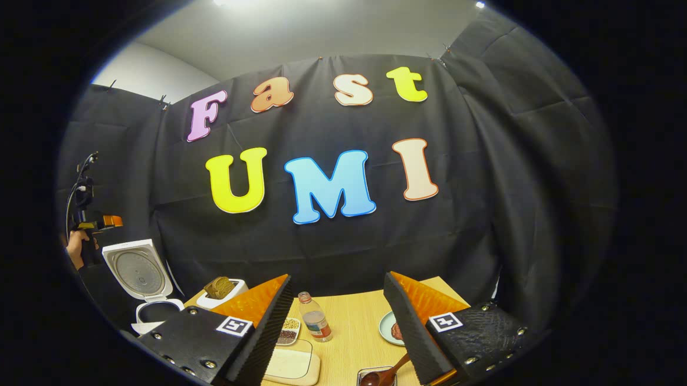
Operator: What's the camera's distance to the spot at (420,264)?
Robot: ~74.7 cm
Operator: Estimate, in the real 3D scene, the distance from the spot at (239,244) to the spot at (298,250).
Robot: ~28.1 cm
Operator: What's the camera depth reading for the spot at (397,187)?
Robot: ~78.1 cm
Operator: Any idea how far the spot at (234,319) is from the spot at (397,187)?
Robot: ~77.8 cm
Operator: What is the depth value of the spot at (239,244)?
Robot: ~74.0 cm
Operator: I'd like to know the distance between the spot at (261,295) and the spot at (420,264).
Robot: ~81.2 cm
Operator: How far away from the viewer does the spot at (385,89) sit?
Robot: ~82.0 cm
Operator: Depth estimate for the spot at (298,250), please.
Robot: ~75.8 cm
